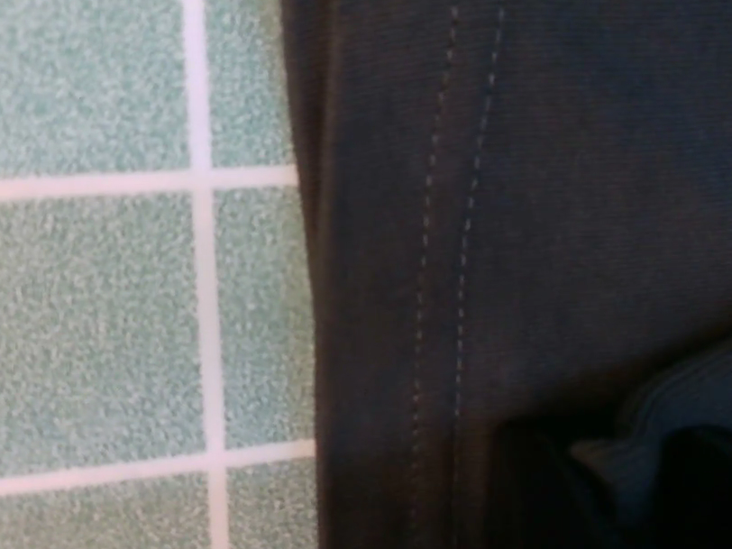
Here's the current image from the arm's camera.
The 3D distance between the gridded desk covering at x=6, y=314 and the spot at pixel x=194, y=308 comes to 2.3 centimetres.
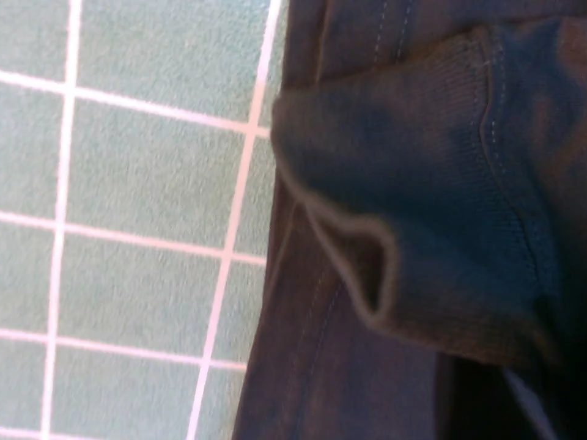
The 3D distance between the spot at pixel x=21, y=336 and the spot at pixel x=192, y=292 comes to 5.5 centimetres.
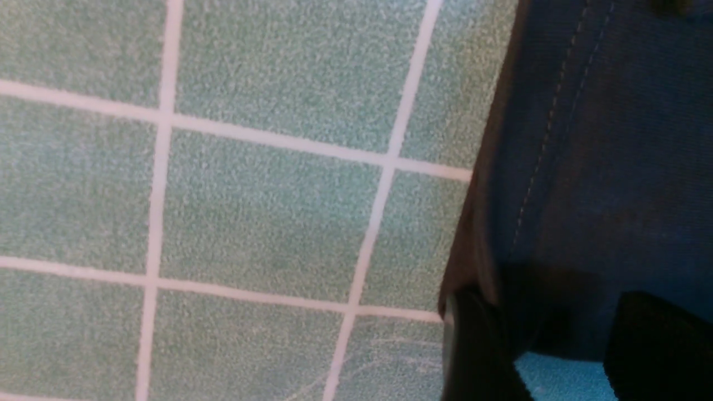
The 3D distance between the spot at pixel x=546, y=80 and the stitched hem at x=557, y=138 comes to 1.4 centimetres.
